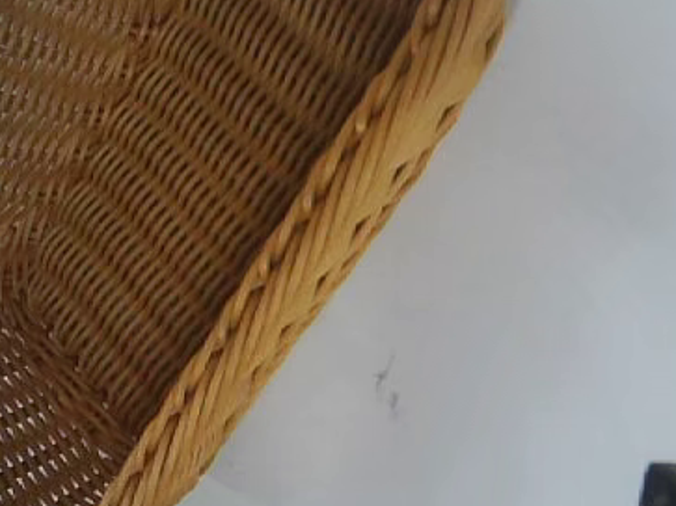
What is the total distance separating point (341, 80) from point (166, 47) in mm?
81

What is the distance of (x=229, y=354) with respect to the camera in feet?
0.87

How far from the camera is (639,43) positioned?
0.926ft

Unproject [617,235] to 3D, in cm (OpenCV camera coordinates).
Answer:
(8.1, -0.5, 28.3)

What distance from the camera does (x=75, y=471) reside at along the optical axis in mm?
352

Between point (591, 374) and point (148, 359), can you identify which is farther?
point (148, 359)

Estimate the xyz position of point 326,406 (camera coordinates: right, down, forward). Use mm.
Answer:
(-4, 54, 332)

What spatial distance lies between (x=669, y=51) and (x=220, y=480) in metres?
0.21

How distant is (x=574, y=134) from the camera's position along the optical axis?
0.29m

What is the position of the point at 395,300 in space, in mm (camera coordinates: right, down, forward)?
(19, 16, 319)

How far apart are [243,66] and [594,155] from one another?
0.435ft

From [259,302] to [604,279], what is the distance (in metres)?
0.10

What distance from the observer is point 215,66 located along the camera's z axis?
0.35m

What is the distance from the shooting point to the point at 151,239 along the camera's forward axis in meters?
0.37

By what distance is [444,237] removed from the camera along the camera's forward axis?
1.020 ft

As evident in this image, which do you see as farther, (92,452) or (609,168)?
(92,452)

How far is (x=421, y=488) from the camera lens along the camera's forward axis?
312 mm

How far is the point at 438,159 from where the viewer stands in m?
0.31

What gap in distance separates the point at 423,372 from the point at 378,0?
0.12 meters
